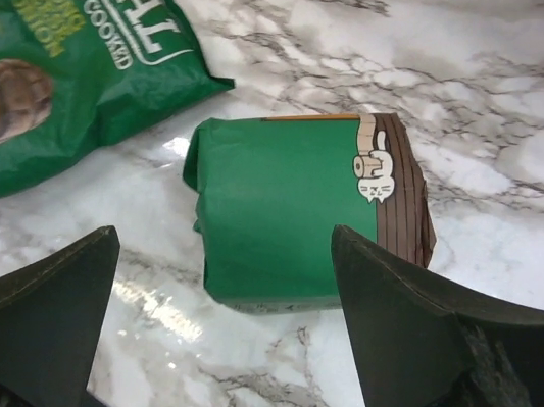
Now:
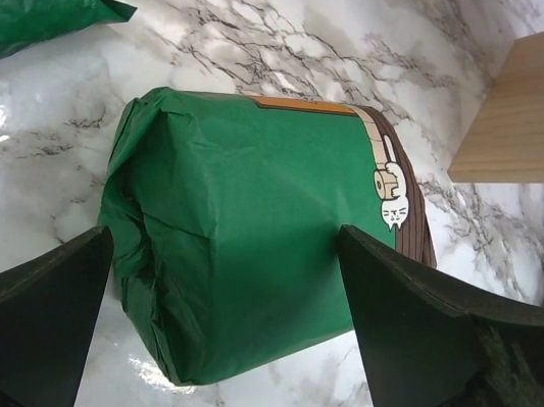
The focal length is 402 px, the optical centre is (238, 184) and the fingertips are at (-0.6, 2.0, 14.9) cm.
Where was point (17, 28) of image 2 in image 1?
[166, 101]
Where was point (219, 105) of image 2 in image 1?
[233, 122]
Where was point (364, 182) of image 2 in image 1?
[341, 164]
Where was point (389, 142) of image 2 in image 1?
[383, 135]
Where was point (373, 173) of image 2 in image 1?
[353, 158]
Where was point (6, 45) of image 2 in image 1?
[163, 112]
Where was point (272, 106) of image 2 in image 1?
[273, 119]
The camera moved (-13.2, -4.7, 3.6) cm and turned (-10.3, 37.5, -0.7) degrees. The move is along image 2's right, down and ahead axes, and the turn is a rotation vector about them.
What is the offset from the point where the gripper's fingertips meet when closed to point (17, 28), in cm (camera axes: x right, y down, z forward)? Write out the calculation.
In image 1: (166, 101)
Lens distortion: small
Without the rotation = (166, 101) rotated by (10.3, -37.5, 0.7) degrees = (-225, -47)
Shift in x = -225 − 17 = -242 px
Pixels from centre = -225 − 238 = -463 px
Depth = (focal length × move right − pixels from centre × move ahead) ÷ shift = (402 × (-13.2) − (-463) × 3.6) ÷ (-242) = (-5306.4 − (-1666.8)) ÷ (-242) = -3639.6 ÷ (-242) = 15.0 cm
Right of the camera = (x − centre x) × depth ÷ focal length = (17 − 238) × 15.0 ÷ 402 = -8.2 cm
Down from the camera = (y − centre y) × depth ÷ focal length = (28 − 184) × 15.0 ÷ 402 = -5.8 cm
From the fingertips = (right, down, depth) − fingertips = (-8.2, -5.8, 15.0) − (-0.6, 2.0, 14.9) = (-7.6, -7.8, 0.1) cm
Would closing now pinch that exact spot? no
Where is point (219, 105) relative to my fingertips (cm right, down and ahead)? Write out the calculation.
In image 1: (233, 122)
Lens distortion: small
Without the rotation = (233, 122) rotated by (10.3, -37.5, 0.7) degrees = (-87, 11)
Shift in x = -87 − 219 = -306 px
Pixels from centre = -87 − 238 = -325 px
Depth = (focal length × move right − pixels from centre × move ahead) ÷ shift = (402 × (-13.2) − (-325) × 3.6) ÷ (-306) = (-5306.4 − (-1170)) ÷ (-306) = -4136.4 ÷ (-306) = 13.5 cm
Right of the camera = (x − centre x) × depth ÷ focal length = (219 − 238) × 13.5 ÷ 402 = -0.6 cm
Down from the camera = (y − centre y) × depth ÷ focal length = (105 − 184) × 13.5 ÷ 402 = -2.7 cm
From the fingertips = (right, down, depth) − fingertips = (-0.6, -2.7, 13.5) − (-0.6, 2.0, 14.9) = (0.0, -4.7, -1.4) cm
Would closing now pinch that exact spot? no
